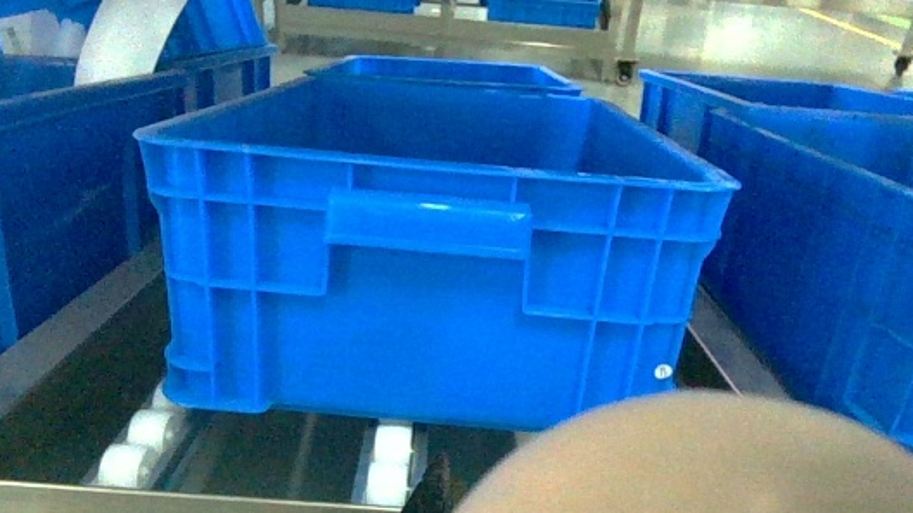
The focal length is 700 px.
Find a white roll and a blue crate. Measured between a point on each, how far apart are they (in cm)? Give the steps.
White roll: at (128, 463), depth ≈ 38.2 cm
Blue crate: at (427, 253), depth ≈ 37.7 cm
Gap in the image plane ≈ 20.1 cm
Depth gap = 38.2 - 37.7 = 0.5 cm
Distance = sqrt(gap in the image plane^2 + depth gap^2) = sqrt(20.1^2 + 0.5^2) = 20.1 cm
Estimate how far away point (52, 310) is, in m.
0.488
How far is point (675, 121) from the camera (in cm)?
96.9
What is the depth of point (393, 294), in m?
0.389
